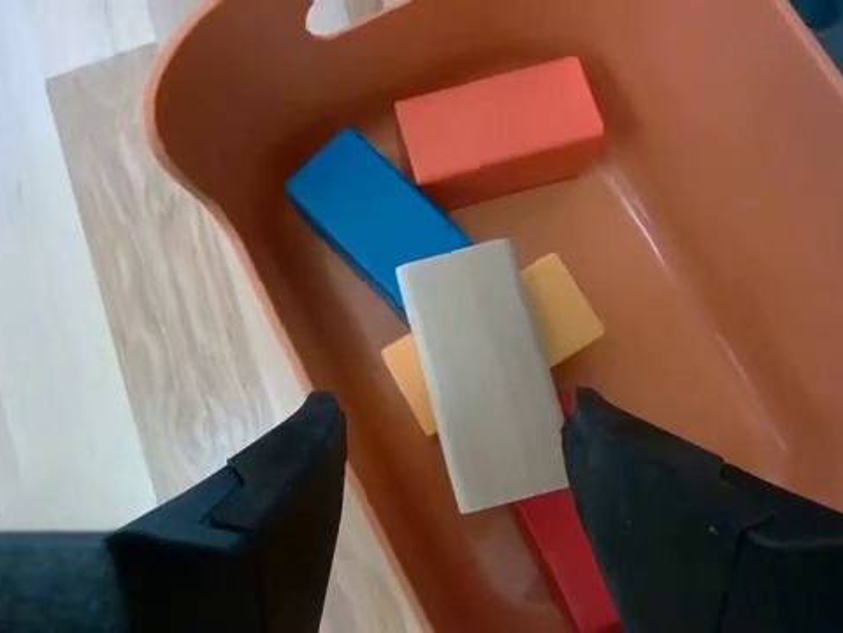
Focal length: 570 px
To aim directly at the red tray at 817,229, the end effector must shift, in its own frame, up.
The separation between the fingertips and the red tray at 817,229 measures 109 millimetres.
